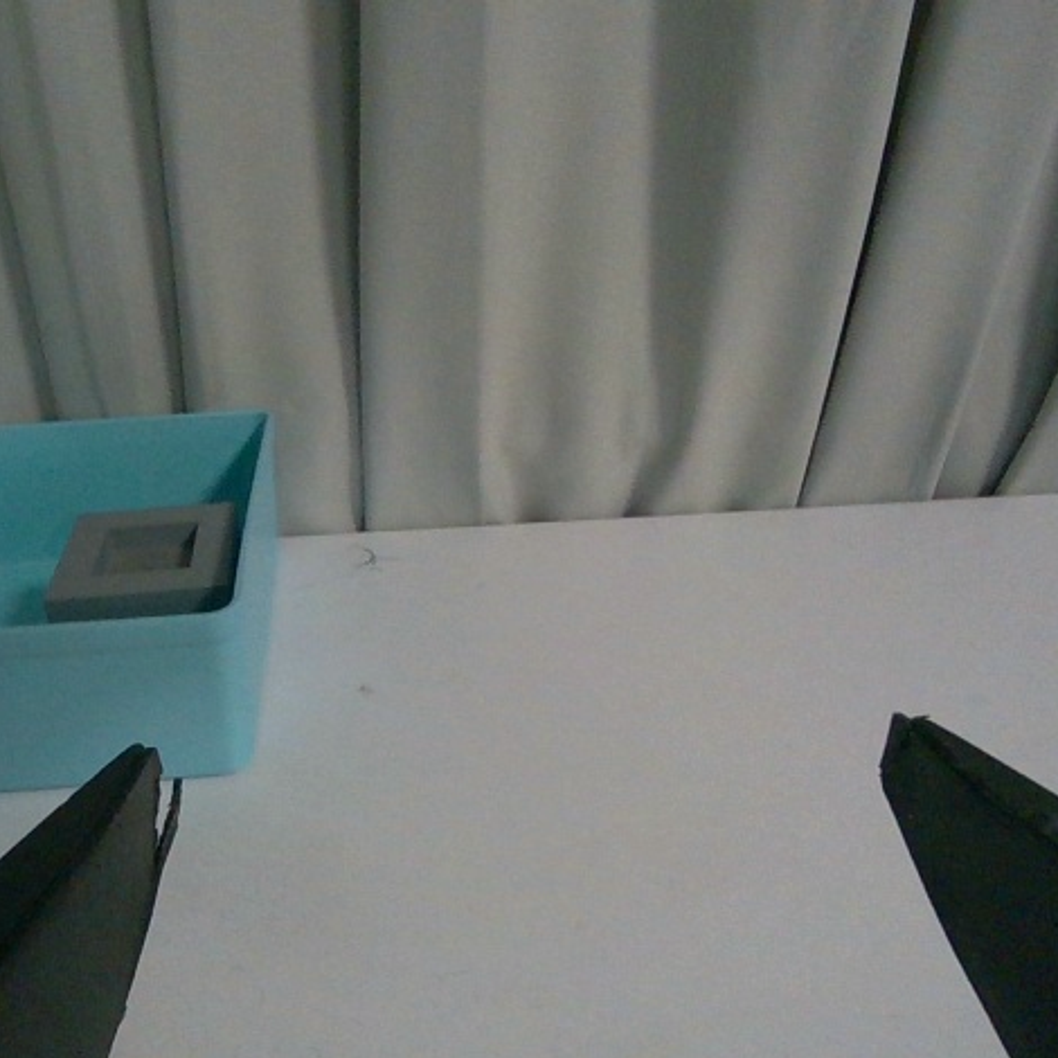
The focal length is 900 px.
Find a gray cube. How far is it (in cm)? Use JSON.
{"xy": [160, 561], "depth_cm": 47.2}
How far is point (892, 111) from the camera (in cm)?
51.7
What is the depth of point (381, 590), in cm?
58.0
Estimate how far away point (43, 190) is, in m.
0.505
